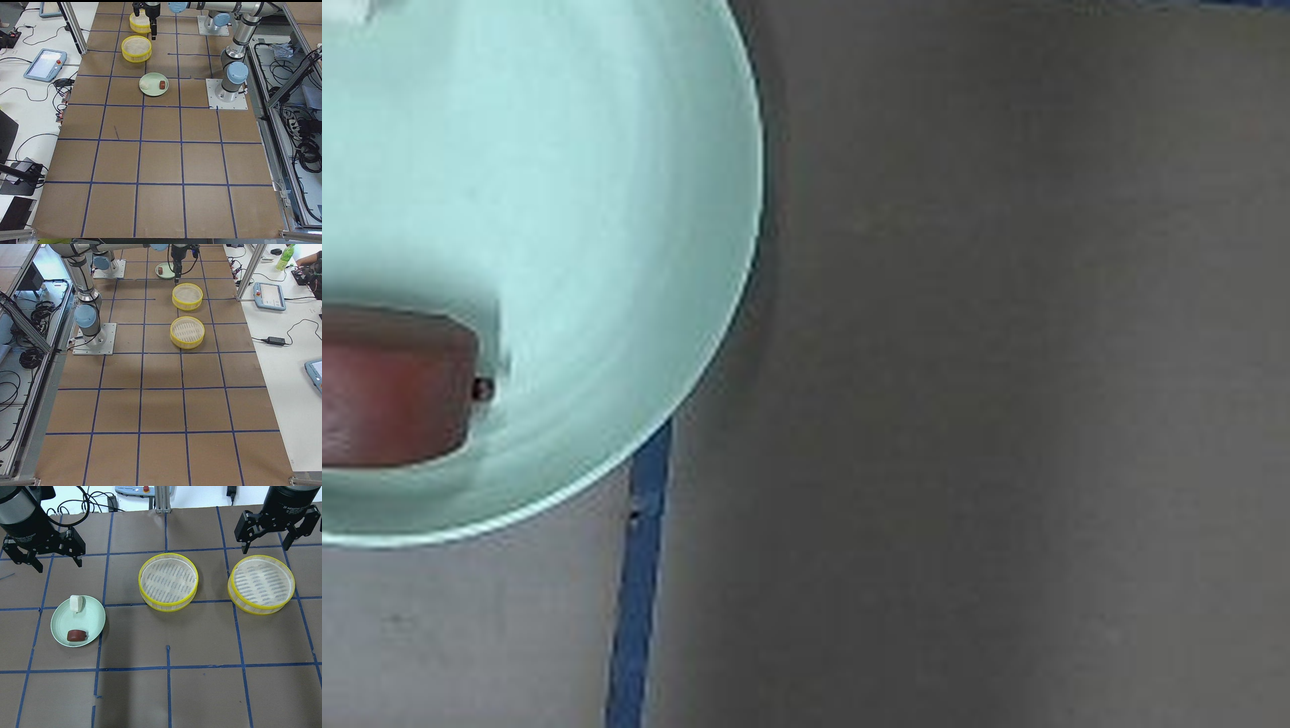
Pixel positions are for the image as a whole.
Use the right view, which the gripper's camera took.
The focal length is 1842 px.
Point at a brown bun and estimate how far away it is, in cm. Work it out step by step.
Position in the image: (363, 387)
Edge pixels: (361, 308), (361, 470)
Apparent size = 470 - 308 = 162 px
Physical size ~ 4.2 cm
Depth = focal length * physical size / apparent size = 1842 * 4.2 / 162 = 47.8 cm
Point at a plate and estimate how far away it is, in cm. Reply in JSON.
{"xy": [535, 119], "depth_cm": 49.0}
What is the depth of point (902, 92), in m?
0.491
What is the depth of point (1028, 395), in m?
0.511
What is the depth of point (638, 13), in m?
0.479
